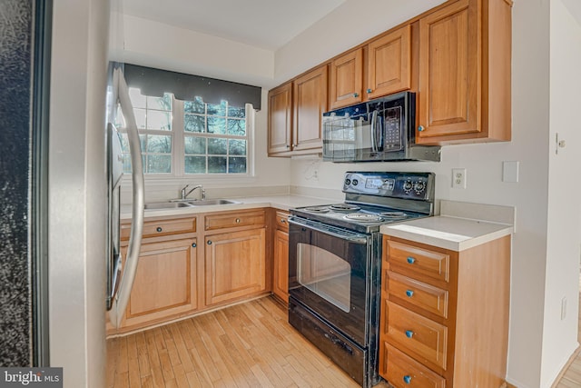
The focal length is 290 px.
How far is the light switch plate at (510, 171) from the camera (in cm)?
159.3
